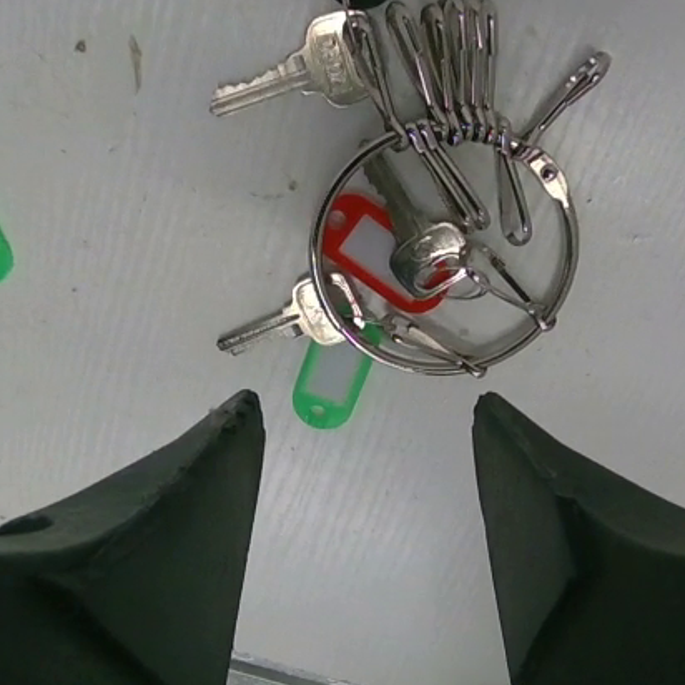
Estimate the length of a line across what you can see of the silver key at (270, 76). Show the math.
True size ≈ 4.0 cm
Edges: (217, 90), (349, 57)
Apparent size = √((349 - 217)² + (90 - 57)²) = 136 px
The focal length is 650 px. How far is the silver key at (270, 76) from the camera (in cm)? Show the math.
Depth = focal length · true size / apparent size = 650 · 4.0 / 136 = 19.1 cm
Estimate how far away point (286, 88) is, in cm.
19.0
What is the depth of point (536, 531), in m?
0.095
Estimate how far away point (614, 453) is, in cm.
23.8
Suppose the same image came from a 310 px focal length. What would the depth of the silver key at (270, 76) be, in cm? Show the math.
Depth = focal length · true size / apparent size = 310 · 4.0 / 136 = 9.1 cm
